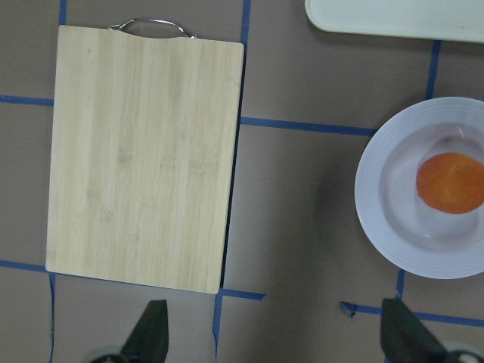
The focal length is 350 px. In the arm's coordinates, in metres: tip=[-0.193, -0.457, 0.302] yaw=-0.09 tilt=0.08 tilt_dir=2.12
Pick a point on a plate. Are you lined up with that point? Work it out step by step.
Plate: at (374, 197)
Spot straight below the gripper: (266, 213)
Gap right in the image ≈ 0.134 m
Gap up in the image ≈ 0.023 m
Image right, in the arm's axes = (cos(yaw), sin(yaw)) = (cos(-0.09), sin(-0.09)) = (0.996, -0.090)
Image up, in the arm's axes = (-sin(yaw), cos(yaw)) = (0.090, 0.996)
Move = gap right × image right + gap up × image up = 0.134 × (0.996, -0.090) + 0.023 × (0.090, 0.996) = (0.136, 0.011) m
New position = tip + move = (-0.193, -0.457) + (0.136, 0.011) = (-0.057, -0.446) m
Distance to move = √(0.136² + 0.011²) = 0.136 m
Lined up (within 0.02 m)? 0.136 ≥ 0.02, so no
